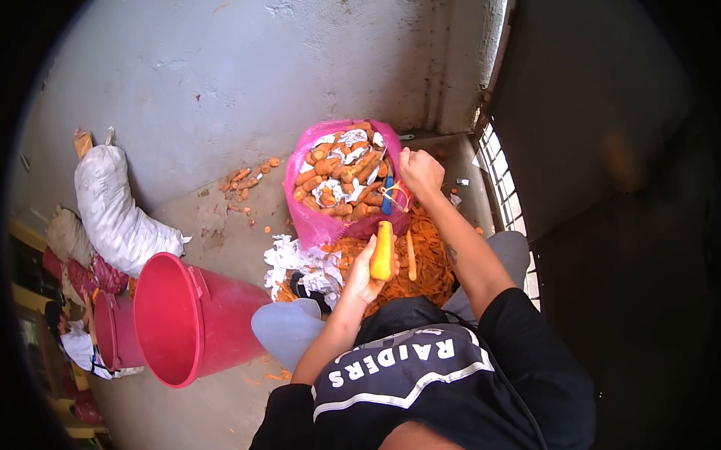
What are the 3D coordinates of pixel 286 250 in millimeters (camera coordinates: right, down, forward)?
(-332, 114, 1012)

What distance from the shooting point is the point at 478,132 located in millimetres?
1021

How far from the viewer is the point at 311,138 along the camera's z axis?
2.794 feet

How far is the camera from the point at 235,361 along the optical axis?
62.4 centimetres

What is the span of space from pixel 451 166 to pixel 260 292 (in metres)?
1.099

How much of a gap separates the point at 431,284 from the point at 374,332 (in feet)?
1.573

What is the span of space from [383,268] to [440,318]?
161 millimetres

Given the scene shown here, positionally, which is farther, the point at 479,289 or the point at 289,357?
the point at 289,357

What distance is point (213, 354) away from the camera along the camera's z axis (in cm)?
51.2

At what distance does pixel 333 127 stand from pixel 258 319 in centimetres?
73.0

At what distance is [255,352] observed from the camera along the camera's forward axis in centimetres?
74.1

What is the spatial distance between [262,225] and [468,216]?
1012 millimetres

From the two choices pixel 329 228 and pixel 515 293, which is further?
pixel 329 228

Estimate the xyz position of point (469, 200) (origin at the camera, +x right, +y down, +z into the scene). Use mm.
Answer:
(507, -120, 1003)

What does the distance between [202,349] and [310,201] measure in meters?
0.604

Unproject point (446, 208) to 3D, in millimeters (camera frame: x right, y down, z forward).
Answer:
(151, -30, 396)

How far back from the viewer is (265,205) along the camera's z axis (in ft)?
3.854

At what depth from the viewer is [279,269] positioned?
100.5 cm

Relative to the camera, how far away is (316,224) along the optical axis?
2.297 ft

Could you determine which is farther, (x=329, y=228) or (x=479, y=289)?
(x=329, y=228)

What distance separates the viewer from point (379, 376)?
230 millimetres

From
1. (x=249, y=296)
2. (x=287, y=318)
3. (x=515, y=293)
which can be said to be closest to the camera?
(x=515, y=293)

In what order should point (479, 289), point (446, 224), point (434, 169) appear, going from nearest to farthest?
point (479, 289)
point (446, 224)
point (434, 169)
